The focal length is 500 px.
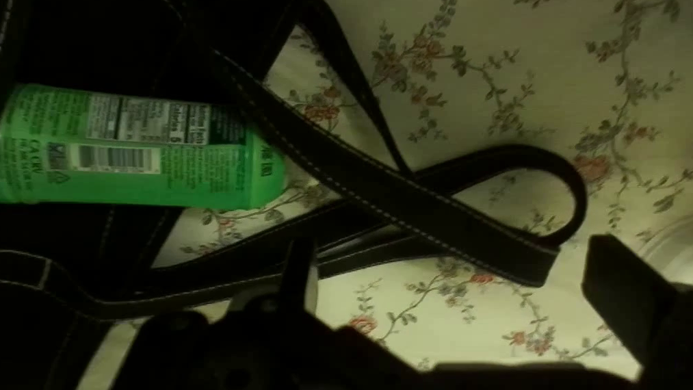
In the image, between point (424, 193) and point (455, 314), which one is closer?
point (424, 193)

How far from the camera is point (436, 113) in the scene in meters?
0.36

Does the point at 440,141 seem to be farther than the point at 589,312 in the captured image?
No

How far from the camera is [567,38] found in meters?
0.36

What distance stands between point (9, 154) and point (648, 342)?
0.29 meters

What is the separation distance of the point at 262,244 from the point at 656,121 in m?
0.33

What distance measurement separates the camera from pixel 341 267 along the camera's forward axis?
1.294ft

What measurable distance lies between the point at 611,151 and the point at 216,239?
325mm

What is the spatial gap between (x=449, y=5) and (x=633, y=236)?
0.28 metres

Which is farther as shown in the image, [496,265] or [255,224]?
[255,224]

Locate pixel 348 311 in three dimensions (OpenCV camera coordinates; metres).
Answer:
(0.002, 0.099, 0.426)

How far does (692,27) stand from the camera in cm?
37.1

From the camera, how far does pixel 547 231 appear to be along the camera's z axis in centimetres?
43.3

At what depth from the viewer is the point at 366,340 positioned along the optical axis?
96 millimetres

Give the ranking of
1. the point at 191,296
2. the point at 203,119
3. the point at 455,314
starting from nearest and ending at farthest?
the point at 203,119 < the point at 191,296 < the point at 455,314

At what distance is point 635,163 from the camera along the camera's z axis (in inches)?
16.37

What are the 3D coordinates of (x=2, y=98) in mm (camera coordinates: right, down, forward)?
(-169, -48, 252)

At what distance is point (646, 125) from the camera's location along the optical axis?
0.40 m

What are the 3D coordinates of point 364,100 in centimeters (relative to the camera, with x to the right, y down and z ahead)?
(1.2, -6.5, 34.4)

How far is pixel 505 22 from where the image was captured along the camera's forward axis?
343 mm

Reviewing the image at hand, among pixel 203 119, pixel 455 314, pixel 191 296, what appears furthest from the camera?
pixel 455 314

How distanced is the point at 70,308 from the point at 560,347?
1.399ft

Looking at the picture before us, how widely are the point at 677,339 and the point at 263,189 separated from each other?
0.23 m
